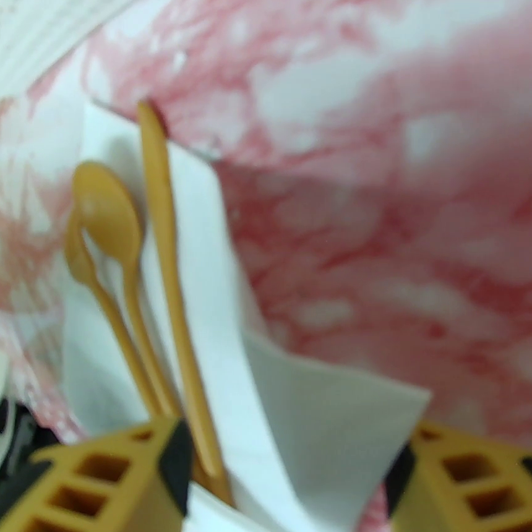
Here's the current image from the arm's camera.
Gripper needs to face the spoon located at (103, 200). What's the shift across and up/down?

7.2 cm left, then 3.1 cm up.

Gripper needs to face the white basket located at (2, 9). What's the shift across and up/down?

9.2 cm left, then 10.8 cm up.

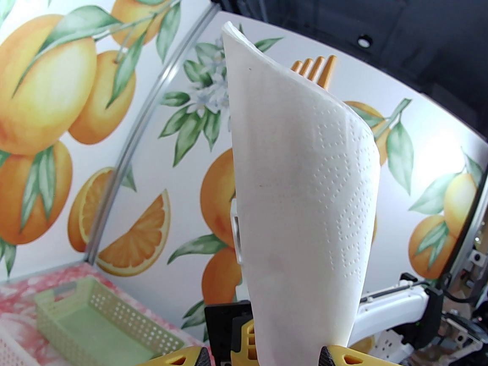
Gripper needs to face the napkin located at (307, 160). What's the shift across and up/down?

1.9 cm right, then 5.9 cm up.

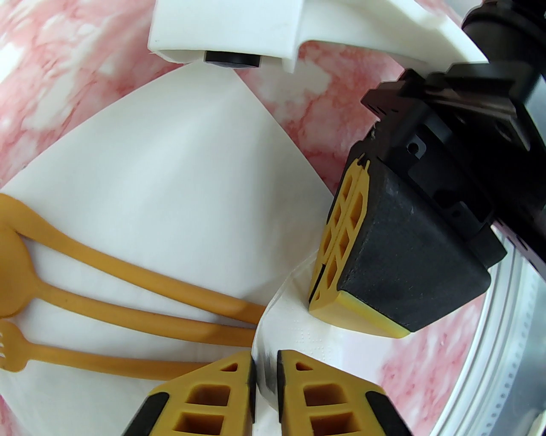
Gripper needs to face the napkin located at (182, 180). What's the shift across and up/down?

2.7 cm left, then 4.4 cm up.

